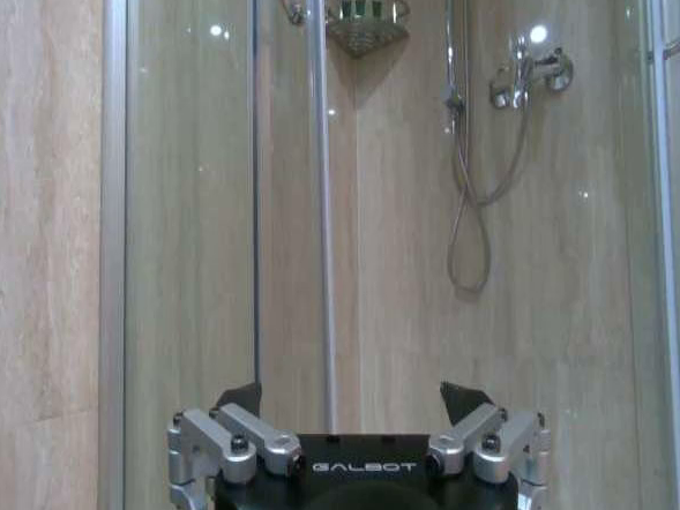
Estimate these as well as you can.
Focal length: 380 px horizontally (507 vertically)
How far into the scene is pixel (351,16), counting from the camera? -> 130.8 cm.
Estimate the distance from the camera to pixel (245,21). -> 52.5 cm.
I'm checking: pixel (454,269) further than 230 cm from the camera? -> No.
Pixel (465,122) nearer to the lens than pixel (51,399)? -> No.
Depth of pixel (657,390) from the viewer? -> 88.1 cm.
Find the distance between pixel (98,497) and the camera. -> 64.9 cm.
